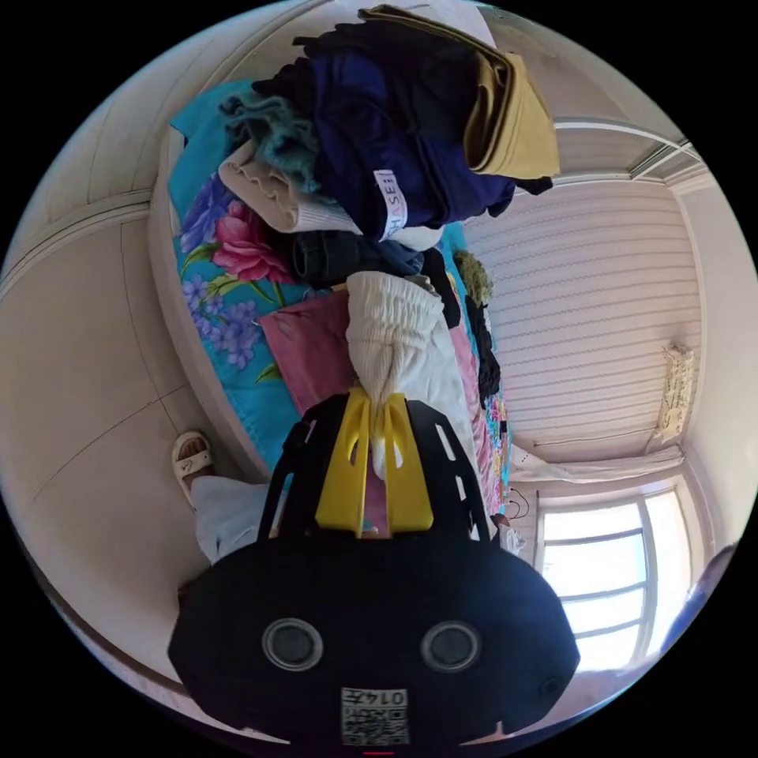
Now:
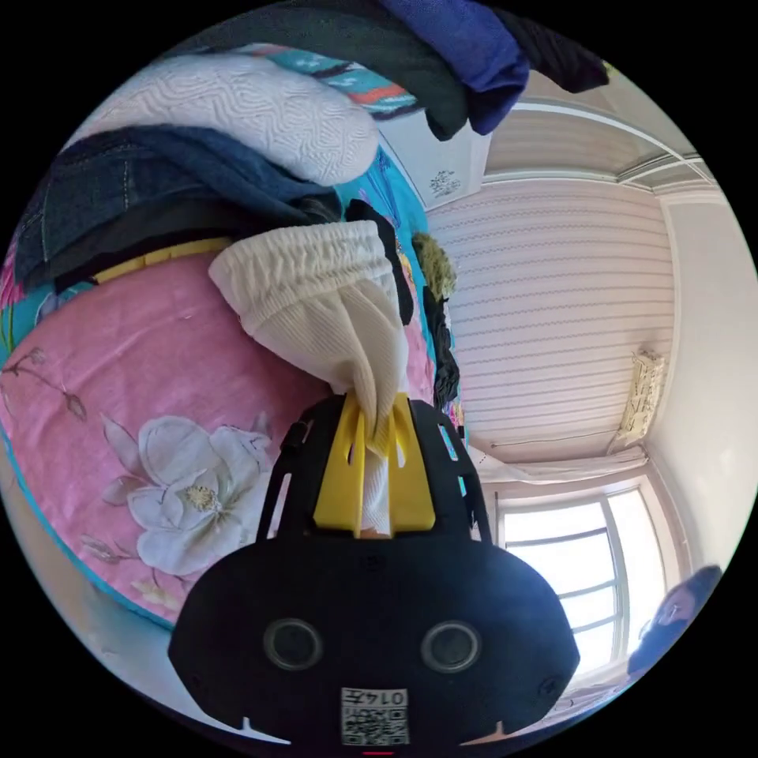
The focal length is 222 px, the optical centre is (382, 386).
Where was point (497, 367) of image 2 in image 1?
[537, 367]
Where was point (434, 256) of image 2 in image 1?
[473, 268]
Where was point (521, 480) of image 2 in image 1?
[562, 479]
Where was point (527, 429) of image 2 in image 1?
[568, 428]
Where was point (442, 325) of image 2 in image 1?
[483, 328]
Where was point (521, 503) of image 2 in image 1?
[561, 502]
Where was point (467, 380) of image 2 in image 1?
[510, 380]
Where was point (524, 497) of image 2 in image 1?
[564, 496]
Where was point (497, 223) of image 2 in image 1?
[527, 231]
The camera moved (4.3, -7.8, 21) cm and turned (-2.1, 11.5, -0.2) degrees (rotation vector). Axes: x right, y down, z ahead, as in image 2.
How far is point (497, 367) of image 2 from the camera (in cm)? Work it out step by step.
In image 1: (537, 367)
Lens distortion: too large to triangulate
Depth ≈ 188.9 cm
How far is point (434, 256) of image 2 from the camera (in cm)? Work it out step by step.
In image 1: (473, 268)
Lens distortion: too large to triangulate
Depth ≈ 98.8 cm
